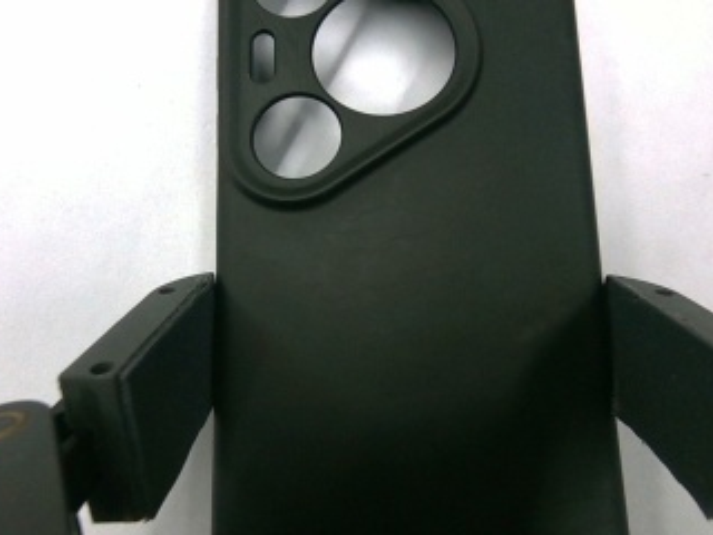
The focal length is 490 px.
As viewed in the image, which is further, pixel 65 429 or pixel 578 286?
pixel 578 286

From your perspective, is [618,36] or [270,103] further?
[618,36]

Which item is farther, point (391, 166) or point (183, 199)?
point (183, 199)

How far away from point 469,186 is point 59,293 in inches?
3.51

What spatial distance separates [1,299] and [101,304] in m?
0.022

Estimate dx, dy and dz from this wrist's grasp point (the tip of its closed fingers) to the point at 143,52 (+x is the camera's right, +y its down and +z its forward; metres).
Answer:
(-0.062, -0.058, 0.001)

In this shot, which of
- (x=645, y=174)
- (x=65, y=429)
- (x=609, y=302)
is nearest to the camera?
(x=65, y=429)

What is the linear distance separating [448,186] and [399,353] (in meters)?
0.031

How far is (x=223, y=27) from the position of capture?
0.096 metres

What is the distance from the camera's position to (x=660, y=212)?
0.105 meters

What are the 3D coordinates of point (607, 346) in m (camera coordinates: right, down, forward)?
(0.044, 0.014, 0.083)

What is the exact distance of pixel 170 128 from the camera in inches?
4.38

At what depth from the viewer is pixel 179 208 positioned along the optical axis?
10.8 cm

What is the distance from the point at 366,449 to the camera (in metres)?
0.083

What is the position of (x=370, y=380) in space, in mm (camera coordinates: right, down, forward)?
(3, 20, 84)

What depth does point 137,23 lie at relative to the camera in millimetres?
116

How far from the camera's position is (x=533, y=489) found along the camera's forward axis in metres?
0.081

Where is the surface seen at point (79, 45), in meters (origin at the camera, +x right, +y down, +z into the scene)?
(-0.066, -0.052, 0.115)

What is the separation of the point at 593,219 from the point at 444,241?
0.028 m

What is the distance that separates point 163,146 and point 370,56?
51 millimetres

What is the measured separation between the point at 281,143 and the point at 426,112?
2.9 cm

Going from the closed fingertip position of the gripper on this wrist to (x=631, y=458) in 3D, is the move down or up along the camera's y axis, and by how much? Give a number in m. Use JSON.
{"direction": "down", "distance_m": 0.027}

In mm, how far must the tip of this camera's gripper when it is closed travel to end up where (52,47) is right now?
103

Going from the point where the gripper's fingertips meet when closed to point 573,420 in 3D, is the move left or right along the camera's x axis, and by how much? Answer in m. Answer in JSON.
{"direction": "right", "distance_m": 0.025}

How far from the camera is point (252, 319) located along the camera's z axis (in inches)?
3.40

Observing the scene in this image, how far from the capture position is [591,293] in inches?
3.31

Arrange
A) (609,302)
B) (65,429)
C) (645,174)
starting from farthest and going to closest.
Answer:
(645,174), (609,302), (65,429)
